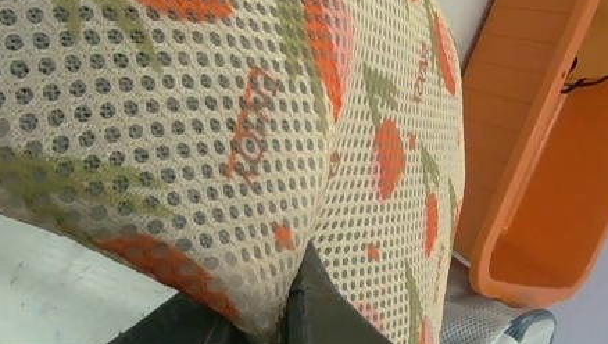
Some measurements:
Which of the spot at x=543, y=297 and the spot at x=232, y=337 is the camera farther from?
the spot at x=543, y=297
Need the closer of the spot at x=271, y=47 and the spot at x=493, y=38 to the camera.
the spot at x=271, y=47
The spot at x=469, y=53 — depth in millimetres?
roughly 562 mm
Camera distance of the spot at x=239, y=52 in millimetres?
roughly 98 mm
How far away from the viewer does the spot at x=324, y=208 sit in millimetres?
roughly 141 mm
Can you estimate how far the spot at x=543, y=297 is from the spot at x=493, y=38 in millimetres?
roughly 266 mm
